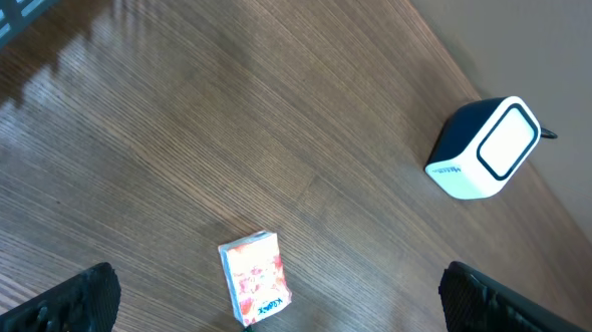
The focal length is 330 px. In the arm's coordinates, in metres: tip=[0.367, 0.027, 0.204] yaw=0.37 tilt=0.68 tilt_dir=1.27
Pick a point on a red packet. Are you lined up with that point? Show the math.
Red packet: pixel (251, 258)
Where the gripper would land, going straight down: (169, 215)
Gap right in the image ≈ 0.067 m
Gap up in the image ≈ -0.038 m
Image right, in the arm's axes = (cos(yaw), sin(yaw)) = (cos(0.37), sin(0.37)) = (0.932, 0.362)
Image up, in the arm's axes = (-sin(yaw), cos(yaw)) = (-0.362, 0.932)
Move = gap right × image right + gap up × image up = 0.067 × (0.932, 0.362) + (-0.038) × (-0.362, 0.932) = (0.076, -0.011) m
Target = tip + move = (0.367, 0.027) + (0.076, -0.011) = (0.443, 0.016) m
Distance to move = √(0.076² + (-0.011)²) = 0.077 m
Lined up (within 0.02 m)? 0.077 ≥ 0.02, so no
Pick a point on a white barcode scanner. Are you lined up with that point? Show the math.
White barcode scanner: pixel (489, 137)
Where the gripper would land, going straight down: (169, 215)
Gap right in the image ≈ 0.356 m
Gap up in the image ≈ 0.087 m
Image right, in the arm's axes = (cos(yaw), sin(yaw)) = (cos(0.37), sin(0.37)) = (0.932, 0.362)
Image up, in the arm's axes = (-sin(yaw), cos(yaw)) = (-0.362, 0.932)
Move = gap right × image right + gap up × image up = 0.356 × (0.932, 0.362) + 0.087 × (-0.362, 0.932) = (0.300, 0.210) m
Target = tip + move = (0.367, 0.027) + (0.300, 0.210) = (0.667, 0.237) m
Distance to move = √(0.300² + 0.210²) = 0.366 m
Lined up (within 0.02 m)? 0.366 ≥ 0.02, so no
